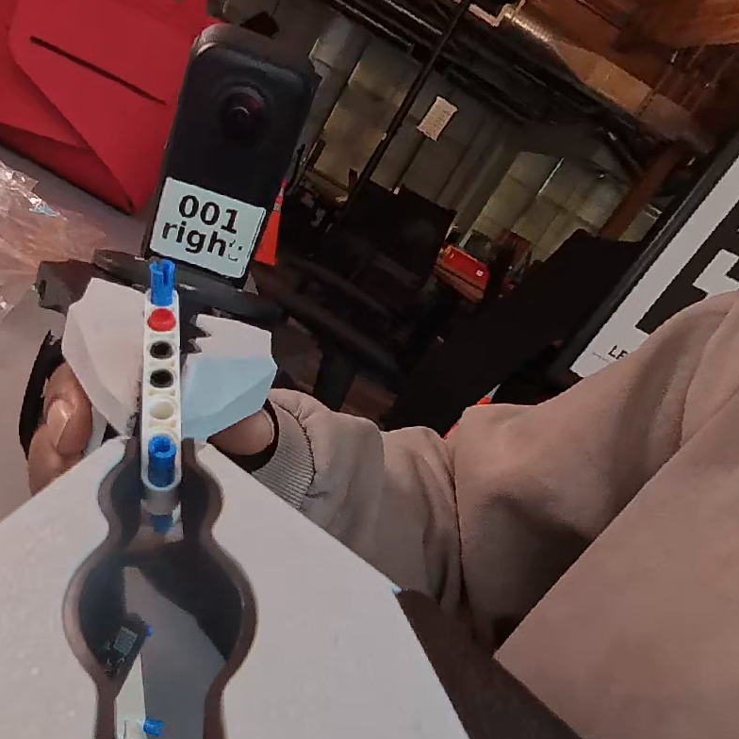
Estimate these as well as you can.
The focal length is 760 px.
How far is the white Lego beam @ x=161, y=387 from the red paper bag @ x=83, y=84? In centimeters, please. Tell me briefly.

Approximately 96.7 cm.

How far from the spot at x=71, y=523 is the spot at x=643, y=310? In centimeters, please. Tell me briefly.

About 85.7 cm, straight-line.

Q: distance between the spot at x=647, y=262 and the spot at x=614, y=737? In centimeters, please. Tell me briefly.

Somewhere around 69.5 cm.

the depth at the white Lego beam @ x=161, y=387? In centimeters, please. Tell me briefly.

It's roughly 14.1 cm from the lens.

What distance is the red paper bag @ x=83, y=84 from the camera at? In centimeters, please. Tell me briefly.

It's about 97.8 cm away.

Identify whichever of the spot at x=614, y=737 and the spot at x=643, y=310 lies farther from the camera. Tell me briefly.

I'd go with the spot at x=643, y=310.

